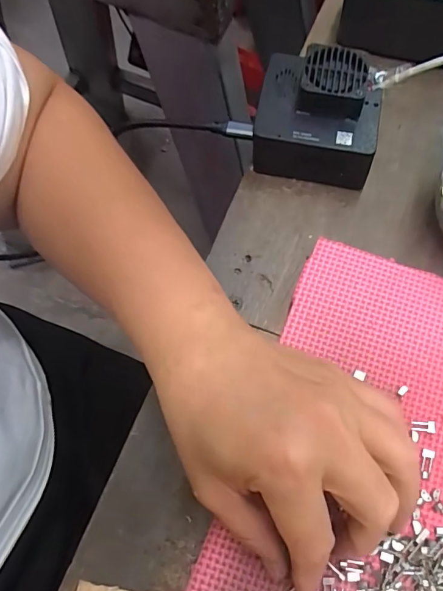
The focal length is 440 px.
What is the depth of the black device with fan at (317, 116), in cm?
29.2
